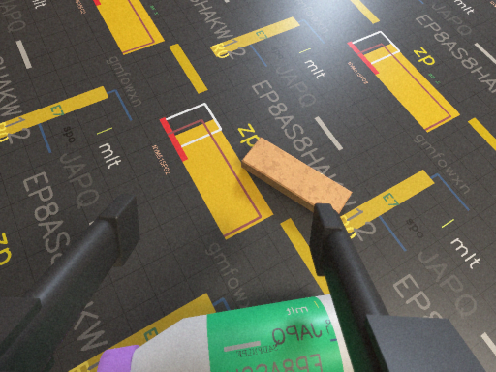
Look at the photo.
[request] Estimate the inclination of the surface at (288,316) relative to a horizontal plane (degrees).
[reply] around 43 degrees
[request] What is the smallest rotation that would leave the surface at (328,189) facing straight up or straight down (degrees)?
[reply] around 0 degrees
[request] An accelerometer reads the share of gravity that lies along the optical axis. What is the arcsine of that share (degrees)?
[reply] around 65 degrees
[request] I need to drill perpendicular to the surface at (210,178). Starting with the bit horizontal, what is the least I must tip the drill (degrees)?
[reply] around 90 degrees
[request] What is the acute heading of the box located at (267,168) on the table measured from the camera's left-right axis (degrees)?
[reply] around 34 degrees
